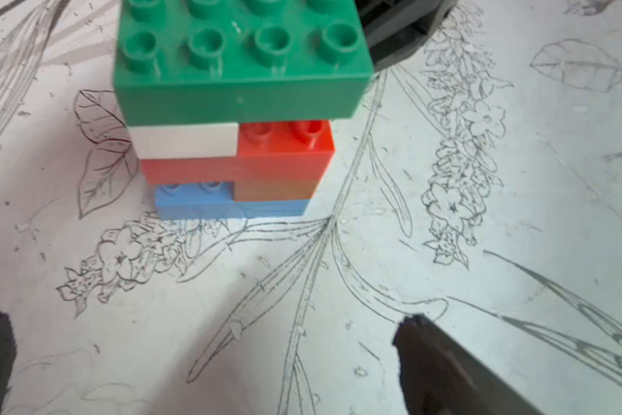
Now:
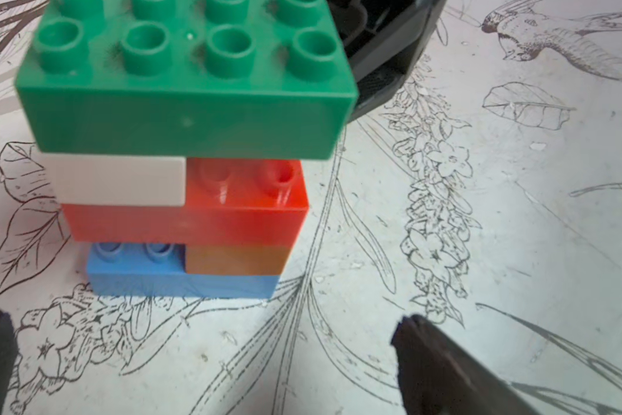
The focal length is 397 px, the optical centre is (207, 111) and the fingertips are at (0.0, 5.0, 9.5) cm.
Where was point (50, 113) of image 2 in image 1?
[136, 102]
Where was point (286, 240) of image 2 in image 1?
[315, 176]
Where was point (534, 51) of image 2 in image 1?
[601, 4]
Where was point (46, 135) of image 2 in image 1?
[133, 115]
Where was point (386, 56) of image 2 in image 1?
[404, 23]
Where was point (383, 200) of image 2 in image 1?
[412, 155]
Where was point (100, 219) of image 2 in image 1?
[170, 168]
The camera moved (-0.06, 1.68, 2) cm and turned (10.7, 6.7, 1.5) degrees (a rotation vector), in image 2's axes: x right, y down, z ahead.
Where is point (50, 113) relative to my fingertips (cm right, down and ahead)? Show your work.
Match in image 1: (136, 102)
Lens distortion: small
Without the rotation = (136, 102) rotated by (-10.7, -6.7, -1.5) degrees = (86, 180)
Parallax in y = 180 - 113 = 67 px
Pixels from centre = 180 - 111 = 69 px
Depth = (focal length * move down - pixels from centre * move ahead) / parallax = (397 * 1.68 - 69 * 2) / 67 = (666.96 - 138) / 67 = 528.96 / 67 = 7.9 cm
Right of the camera = (x - centre x) * depth / focal length = (50 - 207) * 7.9 / 397 = -3.1 cm
Down from the camera = (y - centre y) * depth / focal length = (113 - 111) * 7.9 / 397 = 0.0 cm
Offset = (right, down, depth) - fingertips = (-3.1, 0.0, 7.9) - (0.0, 5.0, 9.5) = (-3.1, -5.0, -1.6) cm
Between the fingers? no
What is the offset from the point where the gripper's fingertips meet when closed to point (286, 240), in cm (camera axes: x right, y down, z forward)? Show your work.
Match in image 1: (315, 176)
Lens distortion: small
Without the rotation = (315, 176) rotated by (-10.7, -6.7, -1.5) degrees = (273, 250)
Parallax in x = 273 - 286 = -13 px
Pixels from centre = 273 - 207 = 66 px
Depth = (focal length * move right - pixels from centre * move ahead) / parallax = (397 * (-0.06) - 66 * 2) / (-13) = (-23.82 - 132) / (-13) = -155.82 / (-13) = 12.0 cm
Right of the camera ~ 2.4 cm
Down from the camera ~ 3.7 cm
Offset = (right, down, depth) - fingertips = (2.4, 3.7, 12.0) - (0.0, 5.0, 9.5) = (2.4, -1.3, 2.5) cm
Between the fingers? no
